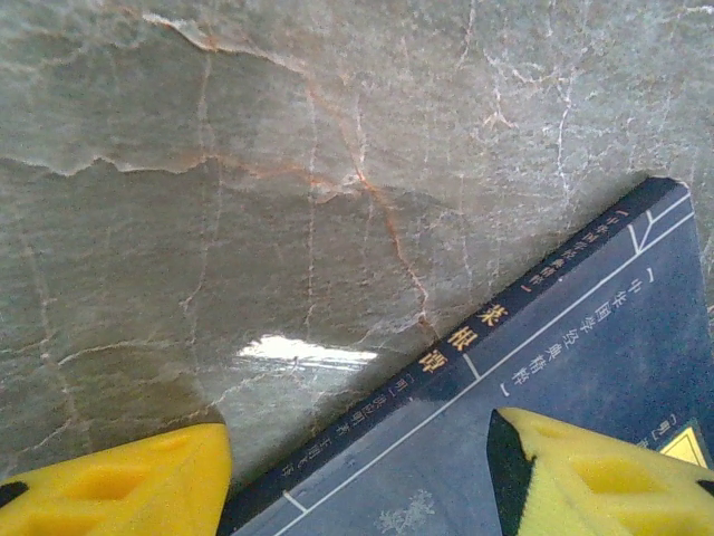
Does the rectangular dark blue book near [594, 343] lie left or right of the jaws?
right
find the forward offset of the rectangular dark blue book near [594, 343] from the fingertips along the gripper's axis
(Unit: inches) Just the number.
0.9
